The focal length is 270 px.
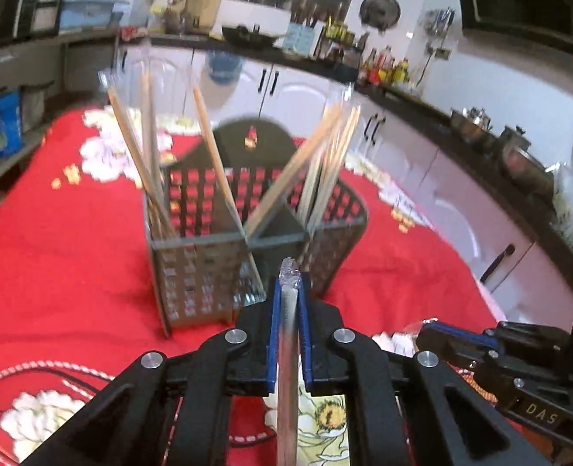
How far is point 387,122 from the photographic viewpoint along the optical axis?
0.912m

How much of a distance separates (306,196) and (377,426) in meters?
0.226

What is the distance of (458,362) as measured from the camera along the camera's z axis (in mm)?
121

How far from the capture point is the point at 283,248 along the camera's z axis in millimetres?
201

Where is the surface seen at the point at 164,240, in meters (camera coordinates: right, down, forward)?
(-0.073, 0.005, 0.150)

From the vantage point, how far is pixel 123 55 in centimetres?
96.3

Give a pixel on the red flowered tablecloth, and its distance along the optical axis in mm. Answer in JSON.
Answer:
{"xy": [57, 256], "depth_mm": 210}

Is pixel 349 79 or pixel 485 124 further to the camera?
pixel 349 79

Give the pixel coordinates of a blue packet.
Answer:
(5, 121)

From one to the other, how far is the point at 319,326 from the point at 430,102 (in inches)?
68.19

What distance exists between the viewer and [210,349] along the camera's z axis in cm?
7.3

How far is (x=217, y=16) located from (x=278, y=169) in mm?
1793

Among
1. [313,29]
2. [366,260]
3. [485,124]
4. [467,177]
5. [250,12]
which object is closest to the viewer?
[366,260]

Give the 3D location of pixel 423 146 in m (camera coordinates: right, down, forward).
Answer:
(0.417, -0.260, 0.714)

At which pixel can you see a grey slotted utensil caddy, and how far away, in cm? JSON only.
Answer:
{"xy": [206, 265], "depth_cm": 17.6}

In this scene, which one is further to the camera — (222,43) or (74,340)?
(222,43)

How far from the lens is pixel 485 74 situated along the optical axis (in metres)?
0.915

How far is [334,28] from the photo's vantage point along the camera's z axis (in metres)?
1.398

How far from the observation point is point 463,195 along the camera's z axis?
0.555 m

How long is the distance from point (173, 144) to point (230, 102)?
98.3 centimetres
